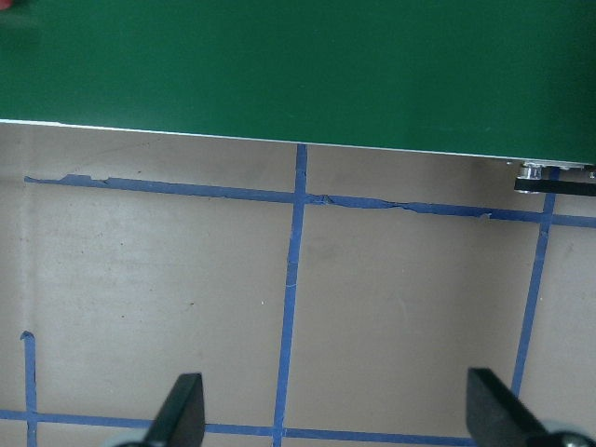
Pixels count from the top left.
the point at (250,106) vs the point at (218,298) closest: point at (250,106)
camera depth of the point at (267,180) (millimeters): 402
the point at (225,161) depth value (millimeters): 398
range to the point at (459,200) (millimeters): 411
depth of the point at (361,192) (millimeters): 407
